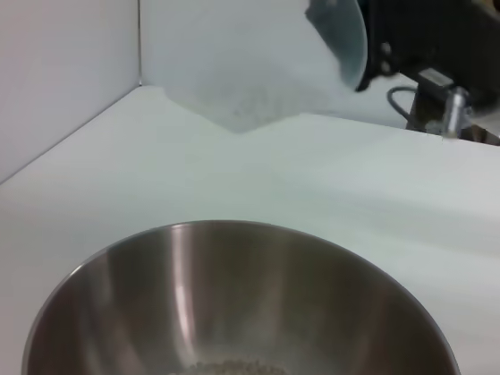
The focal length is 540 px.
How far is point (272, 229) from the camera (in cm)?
38.8
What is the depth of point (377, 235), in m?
0.529
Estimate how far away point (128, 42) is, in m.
0.772
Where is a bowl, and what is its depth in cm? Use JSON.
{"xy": [174, 297], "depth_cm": 38.5}
